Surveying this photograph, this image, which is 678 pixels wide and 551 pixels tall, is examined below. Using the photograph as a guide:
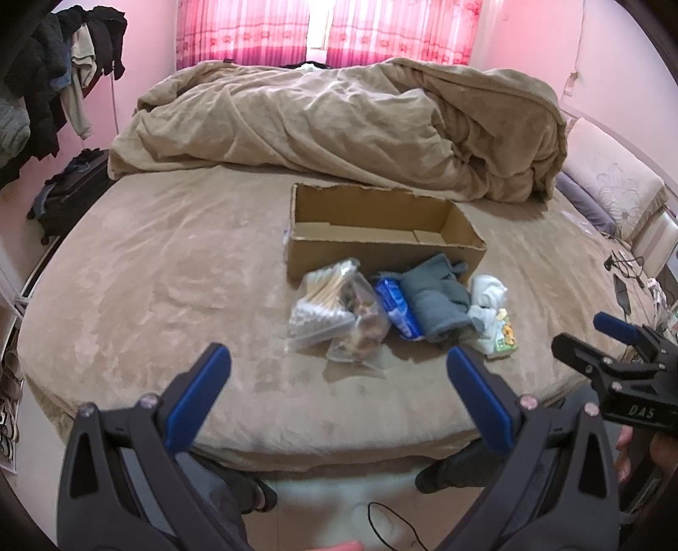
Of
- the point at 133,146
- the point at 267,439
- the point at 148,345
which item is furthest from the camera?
the point at 133,146

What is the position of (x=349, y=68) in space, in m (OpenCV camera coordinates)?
(0.037, -0.621, 0.604)

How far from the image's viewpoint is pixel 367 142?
1.515ft

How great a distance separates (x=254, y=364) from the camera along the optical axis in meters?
0.24

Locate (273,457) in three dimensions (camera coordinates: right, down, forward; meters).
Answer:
(-0.066, 0.190, 0.216)

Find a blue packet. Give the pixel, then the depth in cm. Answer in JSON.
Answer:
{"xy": [396, 305], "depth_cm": 25.5}

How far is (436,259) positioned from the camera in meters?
0.29

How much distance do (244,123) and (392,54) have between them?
99.70 inches

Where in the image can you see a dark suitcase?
[68,195]

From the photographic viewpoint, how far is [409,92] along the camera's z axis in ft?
1.53

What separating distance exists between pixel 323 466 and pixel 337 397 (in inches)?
19.43

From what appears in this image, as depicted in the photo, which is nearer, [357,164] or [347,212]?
[347,212]

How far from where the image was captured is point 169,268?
29.9 cm

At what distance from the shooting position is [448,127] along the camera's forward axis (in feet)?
1.60

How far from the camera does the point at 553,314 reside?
0.34 meters

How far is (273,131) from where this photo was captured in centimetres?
46.4

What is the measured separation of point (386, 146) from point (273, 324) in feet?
1.30

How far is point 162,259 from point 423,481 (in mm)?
764

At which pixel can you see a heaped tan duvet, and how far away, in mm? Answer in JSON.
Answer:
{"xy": [339, 126], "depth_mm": 456}

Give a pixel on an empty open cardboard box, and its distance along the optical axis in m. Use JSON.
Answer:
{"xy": [381, 241], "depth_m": 0.271}

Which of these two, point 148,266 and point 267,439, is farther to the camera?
point 148,266
